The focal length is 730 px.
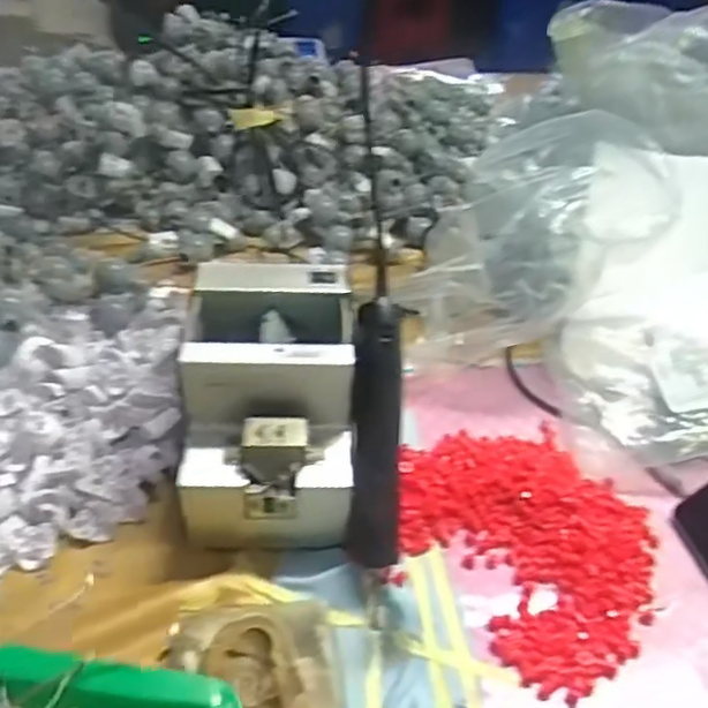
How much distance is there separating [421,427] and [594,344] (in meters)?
0.215

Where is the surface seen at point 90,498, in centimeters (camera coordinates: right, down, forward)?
(-20.9, 11.5, 57.9)

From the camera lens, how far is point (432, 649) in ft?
1.688

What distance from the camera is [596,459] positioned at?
0.658m

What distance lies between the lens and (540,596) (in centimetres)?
55.7

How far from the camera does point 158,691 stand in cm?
33.8

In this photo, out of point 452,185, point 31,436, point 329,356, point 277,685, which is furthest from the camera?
point 452,185

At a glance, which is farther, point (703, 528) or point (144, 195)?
point (144, 195)

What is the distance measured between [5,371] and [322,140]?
1.835 feet

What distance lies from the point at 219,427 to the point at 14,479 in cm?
17.9

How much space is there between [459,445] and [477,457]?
24mm

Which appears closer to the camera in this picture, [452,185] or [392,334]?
[392,334]

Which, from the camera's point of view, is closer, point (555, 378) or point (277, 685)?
point (277, 685)

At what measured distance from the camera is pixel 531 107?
3.702 feet

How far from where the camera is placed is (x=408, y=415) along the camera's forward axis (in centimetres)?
70.2

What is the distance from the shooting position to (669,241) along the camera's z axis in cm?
92.6

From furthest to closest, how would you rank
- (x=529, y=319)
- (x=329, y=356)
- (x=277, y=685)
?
(x=529, y=319), (x=329, y=356), (x=277, y=685)

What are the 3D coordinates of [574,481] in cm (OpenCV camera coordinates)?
(19.4, 11.2, 64.2)

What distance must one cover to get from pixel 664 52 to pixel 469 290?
522 millimetres

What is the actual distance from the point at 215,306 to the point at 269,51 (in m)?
0.636

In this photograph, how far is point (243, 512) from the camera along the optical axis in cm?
53.3

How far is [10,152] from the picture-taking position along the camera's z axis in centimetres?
96.9

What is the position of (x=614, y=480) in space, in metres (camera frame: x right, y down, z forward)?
(0.231, 0.112, 0.649)
